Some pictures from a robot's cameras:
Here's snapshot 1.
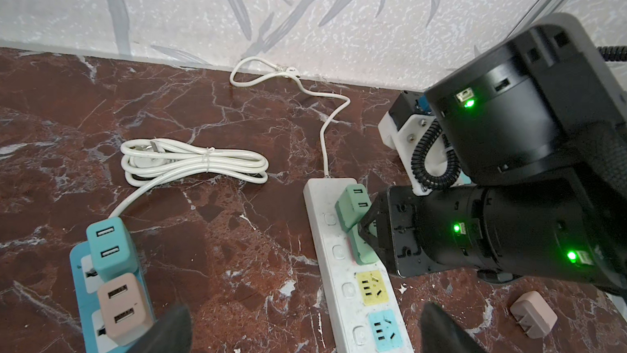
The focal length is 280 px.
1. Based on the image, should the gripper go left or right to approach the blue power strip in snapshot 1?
left
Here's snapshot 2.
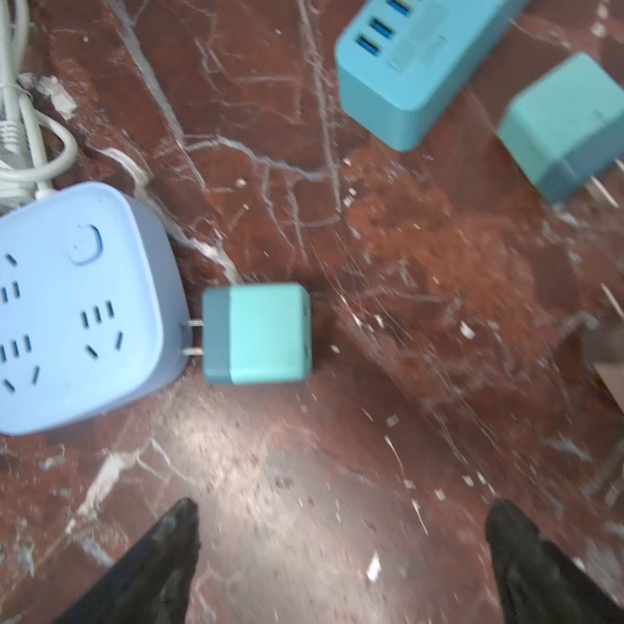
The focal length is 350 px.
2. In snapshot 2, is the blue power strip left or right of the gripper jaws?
right
